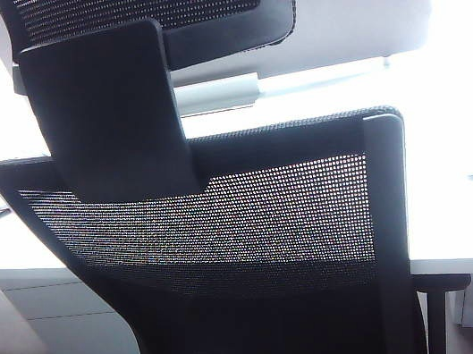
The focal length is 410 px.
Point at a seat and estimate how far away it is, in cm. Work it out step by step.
Location: (257, 255)
Edges: (18, 214), (405, 214)
Apparent size = 405 - 18 = 387 px
Real size ≈ 44.7 cm
Depth = focal length · real size / apparent size = 410 · 44.7 / 387 = 47.4 cm
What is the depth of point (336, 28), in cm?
101.3
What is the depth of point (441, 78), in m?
0.932
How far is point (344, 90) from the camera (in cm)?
101.6
